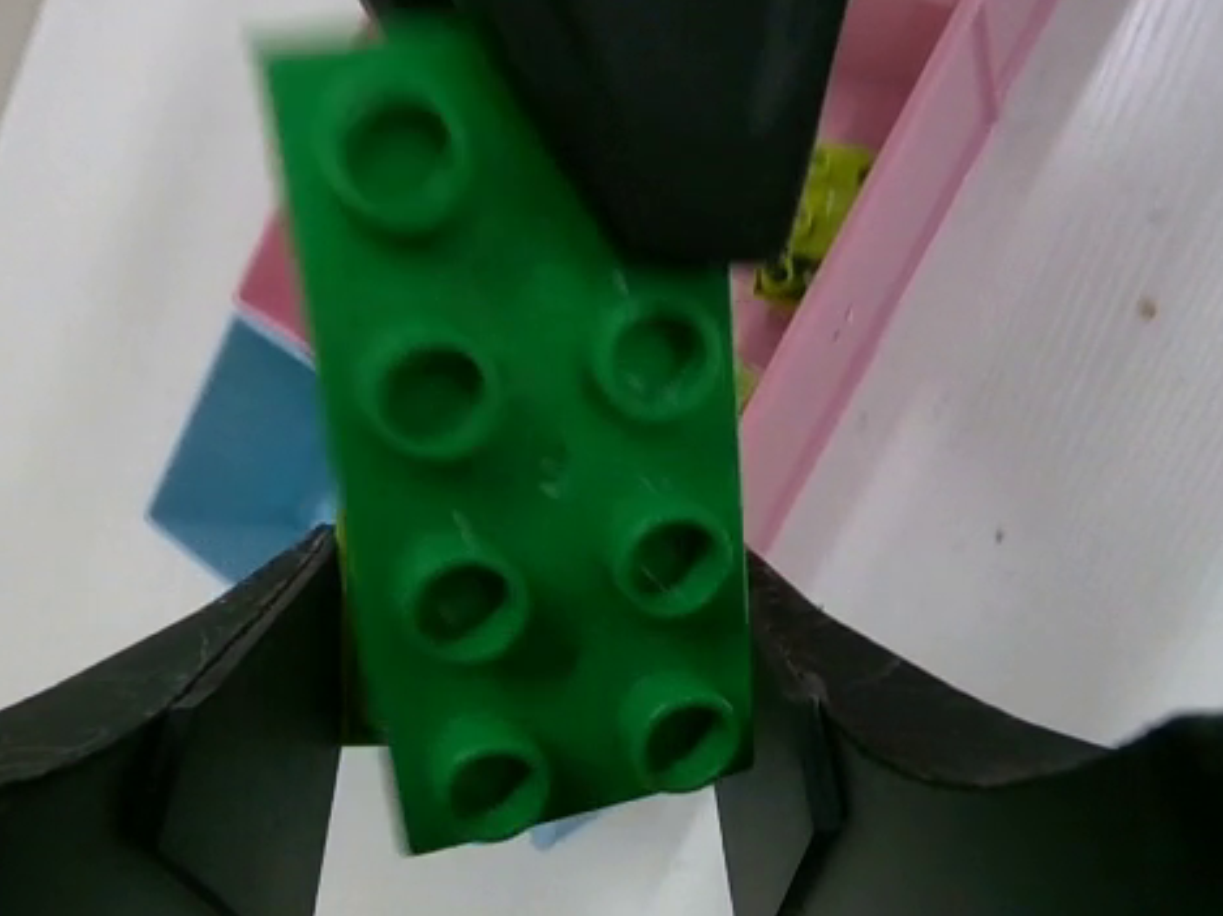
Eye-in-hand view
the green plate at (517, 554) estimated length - 63 mm
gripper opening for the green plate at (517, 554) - 31 mm
